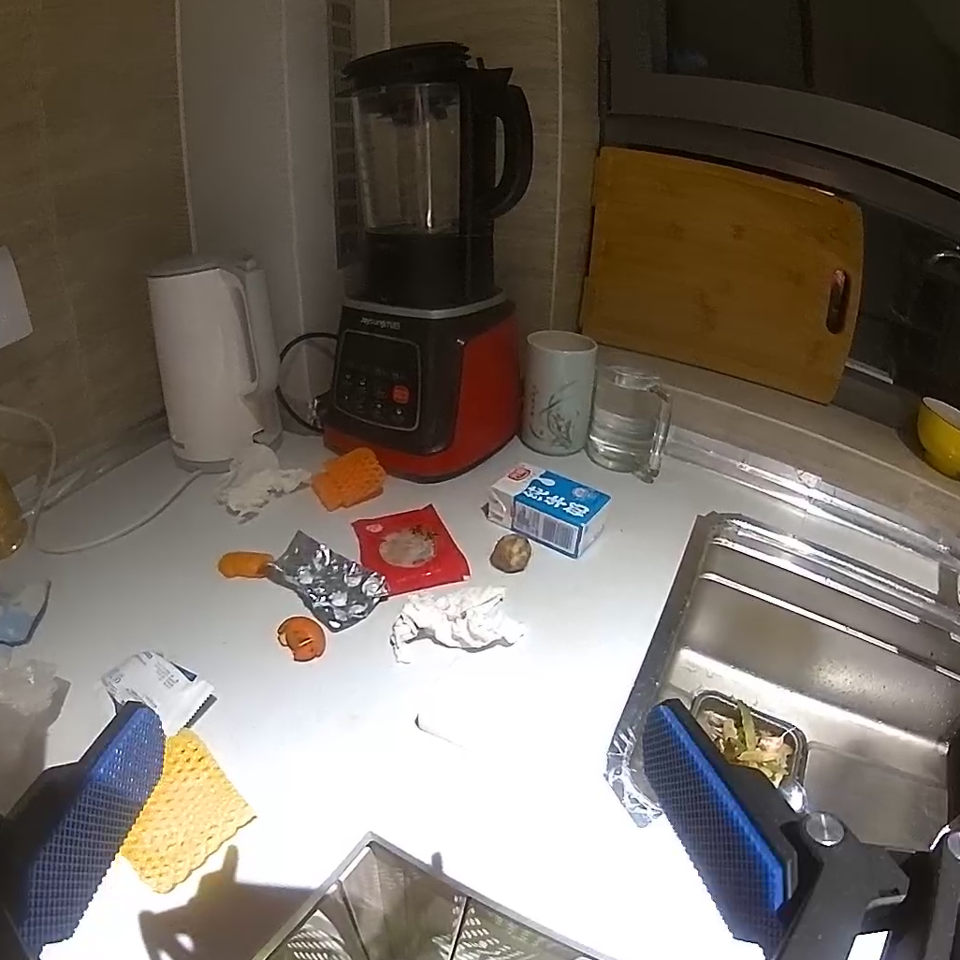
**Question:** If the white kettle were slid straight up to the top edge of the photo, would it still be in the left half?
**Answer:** Yes

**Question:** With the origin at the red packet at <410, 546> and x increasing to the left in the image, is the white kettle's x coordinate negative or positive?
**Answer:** Positive

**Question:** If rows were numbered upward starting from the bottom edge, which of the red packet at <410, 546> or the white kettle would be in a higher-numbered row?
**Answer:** The white kettle

